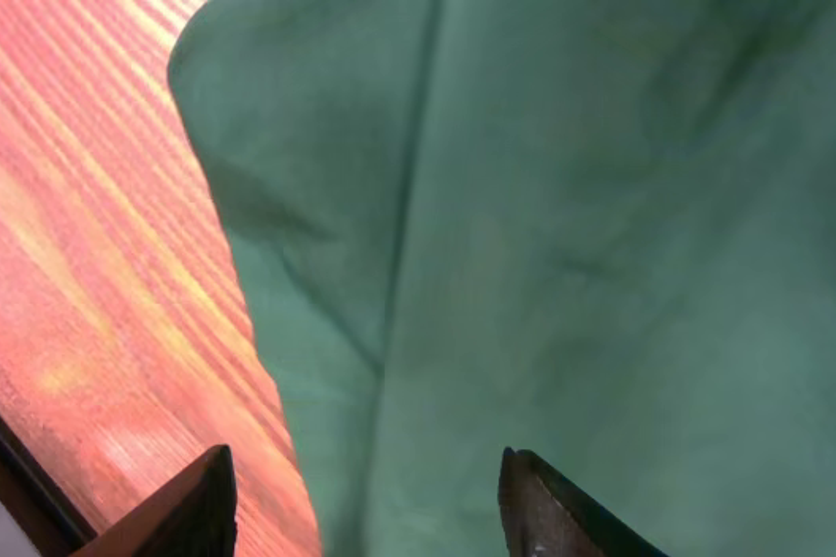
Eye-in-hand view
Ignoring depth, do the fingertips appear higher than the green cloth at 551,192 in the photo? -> No.
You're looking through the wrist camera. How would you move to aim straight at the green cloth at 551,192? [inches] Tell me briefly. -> Shift it 2.2 inches right and 1.1 inches up.
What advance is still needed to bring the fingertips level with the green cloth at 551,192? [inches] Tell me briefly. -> Approx. 3.7 inches.
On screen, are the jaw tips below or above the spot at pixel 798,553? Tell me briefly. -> The jaw tips appear above the spot at pixel 798,553 in the photo.
